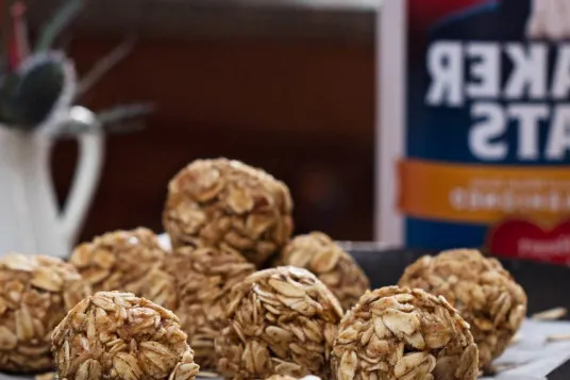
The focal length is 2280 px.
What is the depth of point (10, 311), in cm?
65.5
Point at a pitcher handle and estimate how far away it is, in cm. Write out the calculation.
Location: (82, 172)
Edge pixels: (71, 246), (90, 111)
Apparent size = √((90 − 71)² + (246 − 111)²) = 136 px
Real size ≈ 5.1 cm
Depth = focal length × real size / apparent size = 2280 × 5.1 / 136 = 85.5 cm
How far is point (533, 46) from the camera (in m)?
0.818
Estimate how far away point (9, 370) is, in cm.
65.7
